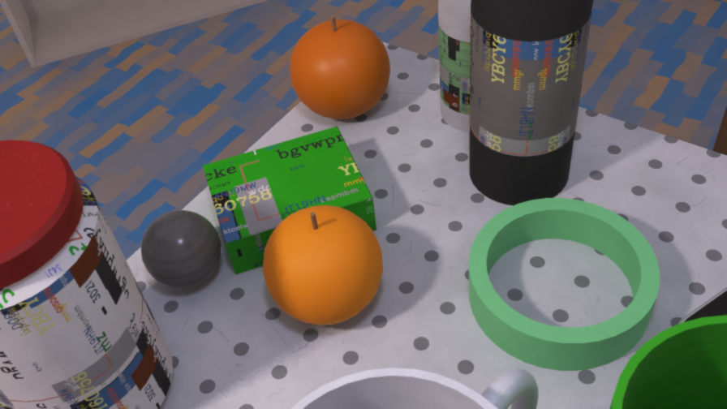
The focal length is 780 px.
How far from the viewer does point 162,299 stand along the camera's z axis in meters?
0.432

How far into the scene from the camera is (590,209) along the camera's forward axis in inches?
16.42

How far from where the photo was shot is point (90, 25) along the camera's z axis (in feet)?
6.138

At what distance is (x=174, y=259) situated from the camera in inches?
16.03

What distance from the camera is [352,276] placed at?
14.80 inches

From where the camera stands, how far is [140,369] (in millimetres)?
356

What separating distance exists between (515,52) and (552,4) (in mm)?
31

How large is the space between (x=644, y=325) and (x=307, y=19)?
1552 mm

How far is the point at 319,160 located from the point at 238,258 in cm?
7.5

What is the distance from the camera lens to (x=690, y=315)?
38.5cm

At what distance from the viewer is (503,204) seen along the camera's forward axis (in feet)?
1.503

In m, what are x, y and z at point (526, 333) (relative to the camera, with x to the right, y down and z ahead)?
(0.077, 0.061, 0.368)

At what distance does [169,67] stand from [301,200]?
1401mm

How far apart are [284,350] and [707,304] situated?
0.214 metres

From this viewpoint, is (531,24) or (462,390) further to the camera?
(531,24)

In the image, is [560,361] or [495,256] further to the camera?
[495,256]

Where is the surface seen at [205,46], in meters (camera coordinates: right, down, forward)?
(-0.362, -0.362, 1.788)

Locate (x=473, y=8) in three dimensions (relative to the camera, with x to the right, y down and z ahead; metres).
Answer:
(0.055, -0.097, 0.387)

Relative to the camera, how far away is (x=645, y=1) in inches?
68.99

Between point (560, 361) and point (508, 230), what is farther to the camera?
point (508, 230)

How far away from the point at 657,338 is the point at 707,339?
0.022 meters

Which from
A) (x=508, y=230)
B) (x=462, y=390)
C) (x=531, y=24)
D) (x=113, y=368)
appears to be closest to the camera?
(x=462, y=390)

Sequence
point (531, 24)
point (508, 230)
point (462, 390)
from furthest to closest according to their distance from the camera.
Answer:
point (508, 230) → point (531, 24) → point (462, 390)
